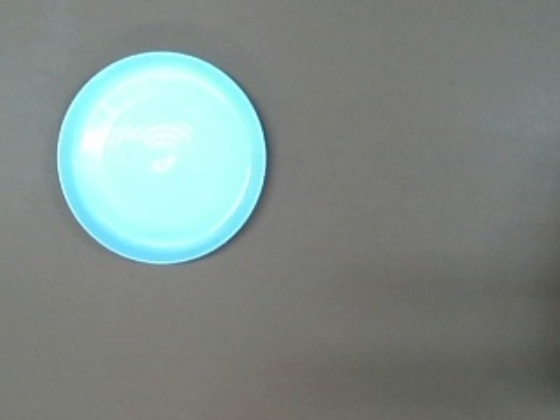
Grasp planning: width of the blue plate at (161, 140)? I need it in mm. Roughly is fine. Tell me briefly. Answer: Somewhere near 185 mm.
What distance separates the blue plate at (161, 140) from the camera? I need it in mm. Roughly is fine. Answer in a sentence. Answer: The camera is 605 mm from the blue plate at (161, 140).
